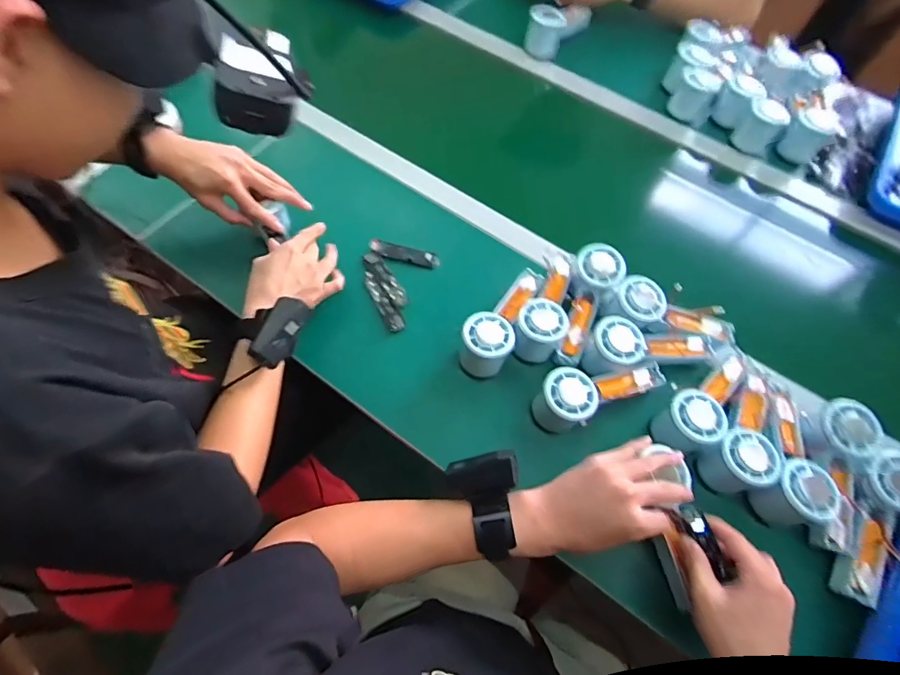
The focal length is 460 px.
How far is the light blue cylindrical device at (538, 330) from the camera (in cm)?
54.5
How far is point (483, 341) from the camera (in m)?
0.507
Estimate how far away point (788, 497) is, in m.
0.442
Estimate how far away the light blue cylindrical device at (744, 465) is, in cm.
48.1
